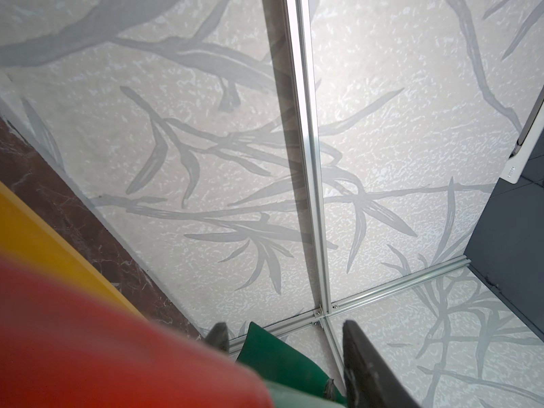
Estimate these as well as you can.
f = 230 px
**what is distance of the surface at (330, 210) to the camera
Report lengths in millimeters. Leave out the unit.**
563

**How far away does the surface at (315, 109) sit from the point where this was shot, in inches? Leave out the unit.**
14.6

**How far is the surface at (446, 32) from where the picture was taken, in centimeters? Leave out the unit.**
37.7

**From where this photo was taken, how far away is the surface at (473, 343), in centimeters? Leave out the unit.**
65.6

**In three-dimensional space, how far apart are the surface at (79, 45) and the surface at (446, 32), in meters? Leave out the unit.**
0.561

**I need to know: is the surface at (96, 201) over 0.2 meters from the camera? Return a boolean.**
true

